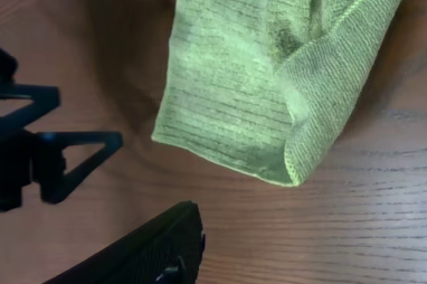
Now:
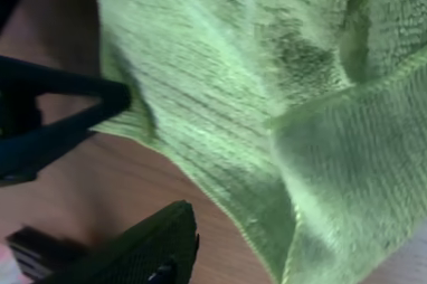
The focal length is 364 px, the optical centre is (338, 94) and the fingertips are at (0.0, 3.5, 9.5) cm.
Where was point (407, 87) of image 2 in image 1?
[337, 30]
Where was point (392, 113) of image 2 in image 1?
[332, 43]
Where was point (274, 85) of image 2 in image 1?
[277, 63]
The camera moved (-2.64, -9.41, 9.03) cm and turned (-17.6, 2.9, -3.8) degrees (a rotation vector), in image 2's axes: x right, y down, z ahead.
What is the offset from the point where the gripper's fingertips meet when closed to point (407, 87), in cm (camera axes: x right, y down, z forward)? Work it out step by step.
Match in image 1: (337, 30)
Lens distortion: small
With the camera's turn undone = (337, 30) rotated by (17.6, -2.9, 3.8) degrees = (326, -97)
Shift in y = -97 − 87 = -184 px
Pixels from centre = -97 − 94 = -191 px
Depth = (focal length × move down − pixels from centre × move ahead) / shift = (364 × (-9.41) − (-191) × 9.03) / (-184) = (-3425.24 − (-1724.73)) / (-184) = -1700.51 / (-184) = 9.2 cm
Right of the camera = (x − centre x) × depth / focal length = (407 − 338) × 9.2 / 364 = 1.7 cm
Down from the camera = (y − centre y) × depth / focal length = (87 − 94) × 9.2 / 364 = -0.2 cm
Offset = (right, down, depth) − fingertips = (1.7, -0.2, 9.2) − (0.0, 3.5, 9.5) = (1.7, -3.7, -0.3) cm
Between the fingers? no
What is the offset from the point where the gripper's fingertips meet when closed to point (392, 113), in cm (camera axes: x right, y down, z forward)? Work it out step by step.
Match in image 1: (332, 43)
Lens distortion: small
With the camera's turn undone = (332, 43) rotated by (17.6, -2.9, 3.8) degrees = (320, -81)
Shift in y = -81 − 113 = -194 px
Pixels from centre = -81 − 94 = -175 px
Depth = (focal length × move down − pixels from centre × move ahead) / shift = (364 × (-9.41) − (-175) × 9.03) / (-194) = (-3425.24 − (-1580.25)) / (-194) = -1844.99 / (-194) = 9.5 cm
Right of the camera = (x − centre x) × depth / focal length = (392 − 338) × 9.5 / 364 = 1.4 cm
Down from the camera = (y − centre y) × depth / focal length = (113 − 94) × 9.5 / 364 = 0.5 cm
Offset = (right, down, depth) − fingertips = (1.4, 0.5, 9.5) − (0.0, 3.5, 9.5) = (1.4, -3.0, 0.0) cm
Between the fingers? no
